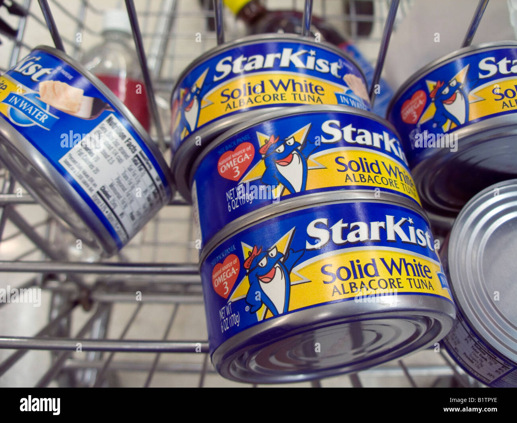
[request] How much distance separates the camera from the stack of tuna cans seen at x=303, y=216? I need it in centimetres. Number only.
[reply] 19.9
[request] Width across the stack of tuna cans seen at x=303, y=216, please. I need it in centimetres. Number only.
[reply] 8.2
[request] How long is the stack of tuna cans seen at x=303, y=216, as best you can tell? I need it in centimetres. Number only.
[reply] 12.6
